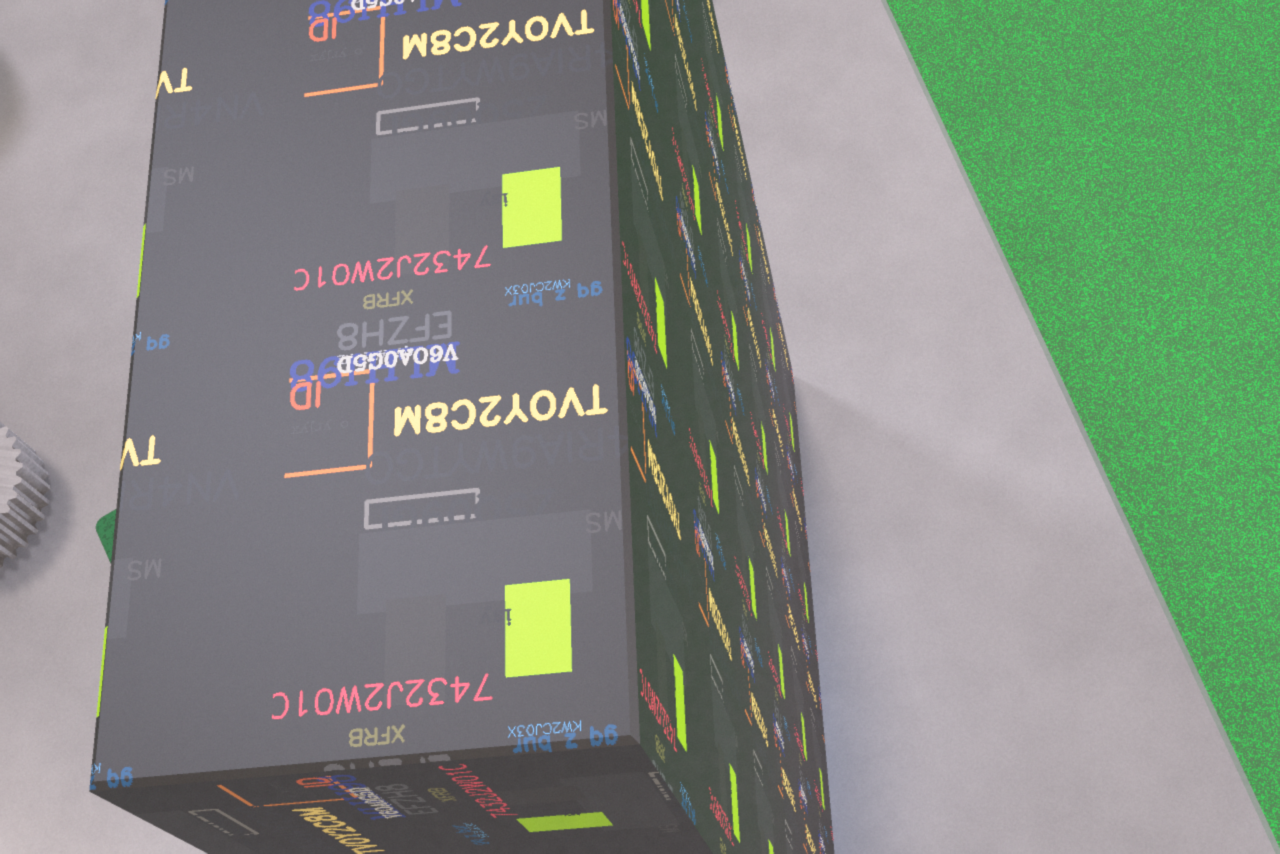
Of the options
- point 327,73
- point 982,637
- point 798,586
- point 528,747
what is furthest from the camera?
point 982,637

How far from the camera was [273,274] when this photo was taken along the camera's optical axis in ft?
0.672

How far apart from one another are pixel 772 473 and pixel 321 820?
0.216 metres

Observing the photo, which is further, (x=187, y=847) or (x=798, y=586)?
(x=187, y=847)

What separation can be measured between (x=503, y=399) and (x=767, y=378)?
23.2 centimetres

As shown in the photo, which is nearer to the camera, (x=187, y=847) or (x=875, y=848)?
(x=875, y=848)

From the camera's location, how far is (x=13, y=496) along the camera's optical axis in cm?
54.8

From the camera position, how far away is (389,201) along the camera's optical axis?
20.6cm

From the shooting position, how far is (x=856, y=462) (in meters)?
0.524

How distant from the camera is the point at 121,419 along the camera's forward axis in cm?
57.5

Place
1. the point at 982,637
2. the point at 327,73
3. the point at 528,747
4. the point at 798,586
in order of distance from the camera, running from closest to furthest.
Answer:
the point at 528,747 → the point at 327,73 → the point at 798,586 → the point at 982,637

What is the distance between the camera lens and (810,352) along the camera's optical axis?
1.778 ft

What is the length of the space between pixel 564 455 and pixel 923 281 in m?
0.373

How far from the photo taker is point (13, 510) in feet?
1.803

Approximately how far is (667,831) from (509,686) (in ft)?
0.134

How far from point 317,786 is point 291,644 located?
0.049 feet

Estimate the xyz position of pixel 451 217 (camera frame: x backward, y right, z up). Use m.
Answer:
(-0.204, -0.022, 0.024)

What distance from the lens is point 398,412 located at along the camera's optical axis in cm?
19.4

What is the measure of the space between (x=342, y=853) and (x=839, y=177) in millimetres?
390

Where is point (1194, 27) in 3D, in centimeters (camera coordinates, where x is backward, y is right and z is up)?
(-148.2, 46.3, 33.4)

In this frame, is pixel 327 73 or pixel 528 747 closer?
pixel 528 747

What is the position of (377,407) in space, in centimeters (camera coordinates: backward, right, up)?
(-19.5, -2.9, 0.2)

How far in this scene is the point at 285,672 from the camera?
18.3 cm
